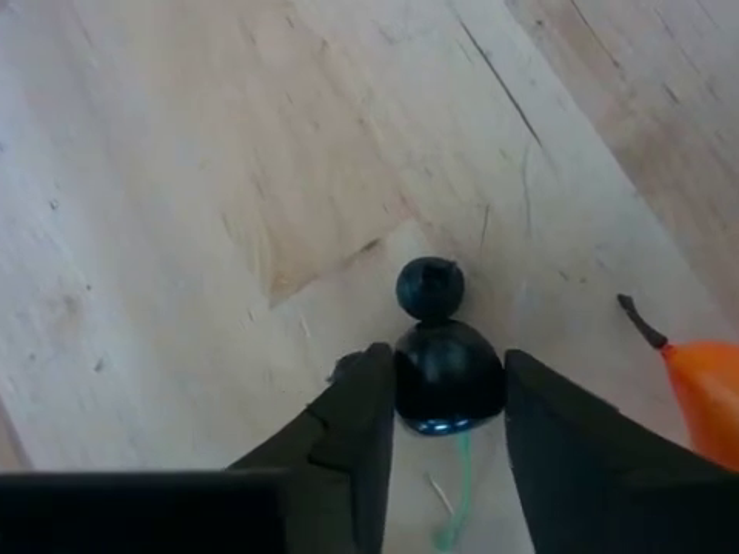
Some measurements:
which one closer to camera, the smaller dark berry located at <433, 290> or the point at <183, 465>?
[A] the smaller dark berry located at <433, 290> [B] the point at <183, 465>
A
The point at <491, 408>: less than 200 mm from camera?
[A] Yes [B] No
A
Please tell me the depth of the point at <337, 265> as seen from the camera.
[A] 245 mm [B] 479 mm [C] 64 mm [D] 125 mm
D
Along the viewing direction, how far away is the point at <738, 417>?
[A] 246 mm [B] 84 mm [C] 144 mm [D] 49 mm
B
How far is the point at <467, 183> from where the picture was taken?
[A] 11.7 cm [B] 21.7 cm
A
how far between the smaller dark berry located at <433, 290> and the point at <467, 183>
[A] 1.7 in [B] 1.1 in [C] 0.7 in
B
